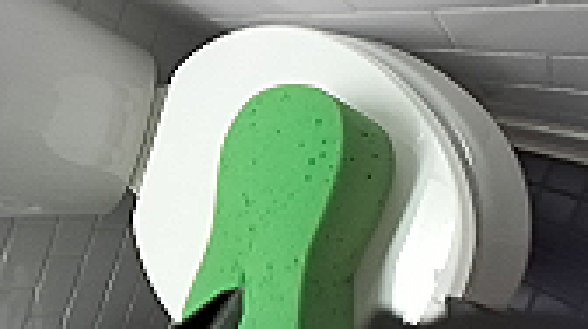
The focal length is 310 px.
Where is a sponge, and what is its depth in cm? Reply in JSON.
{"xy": [299, 201], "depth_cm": 18.0}
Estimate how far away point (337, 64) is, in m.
0.252
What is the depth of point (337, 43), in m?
0.253
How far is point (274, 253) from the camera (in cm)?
18.6
